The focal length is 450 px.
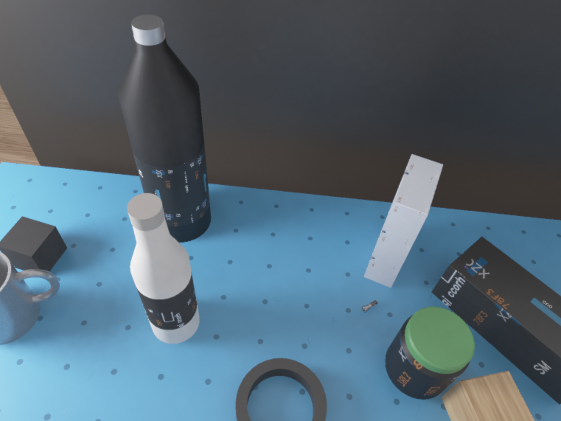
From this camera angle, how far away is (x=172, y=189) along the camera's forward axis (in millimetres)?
560

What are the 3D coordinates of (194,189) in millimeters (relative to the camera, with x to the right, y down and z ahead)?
(-112, -28, 579)

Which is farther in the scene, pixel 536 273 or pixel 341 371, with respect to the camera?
pixel 536 273

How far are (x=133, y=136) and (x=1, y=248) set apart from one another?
0.779ft

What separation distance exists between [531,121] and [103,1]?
2.119ft

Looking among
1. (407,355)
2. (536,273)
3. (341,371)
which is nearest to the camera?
(407,355)

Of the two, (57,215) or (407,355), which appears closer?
(407,355)

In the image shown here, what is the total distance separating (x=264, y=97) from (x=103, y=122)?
28.7cm

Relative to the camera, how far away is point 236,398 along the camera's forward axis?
0.495 meters

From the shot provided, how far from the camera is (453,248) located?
26.53 inches

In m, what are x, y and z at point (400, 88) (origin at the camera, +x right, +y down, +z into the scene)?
(0.179, -0.181, 0.665)

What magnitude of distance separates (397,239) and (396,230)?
0.62 inches

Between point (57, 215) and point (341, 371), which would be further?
point (57, 215)

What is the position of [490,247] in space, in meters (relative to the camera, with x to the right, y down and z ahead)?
(0.277, 0.049, 0.590)

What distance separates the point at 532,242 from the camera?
69.1 cm

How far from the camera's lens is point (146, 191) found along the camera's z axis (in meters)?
0.582

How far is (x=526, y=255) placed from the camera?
67.4 cm

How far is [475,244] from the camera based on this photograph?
59.1 centimetres

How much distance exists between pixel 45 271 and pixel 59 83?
0.338m

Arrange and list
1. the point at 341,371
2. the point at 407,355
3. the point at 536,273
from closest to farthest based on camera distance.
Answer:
the point at 407,355
the point at 341,371
the point at 536,273

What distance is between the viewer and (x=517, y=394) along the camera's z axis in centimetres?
48.0

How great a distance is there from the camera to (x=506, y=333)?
0.547 m

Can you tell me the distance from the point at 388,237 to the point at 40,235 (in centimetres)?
44.7
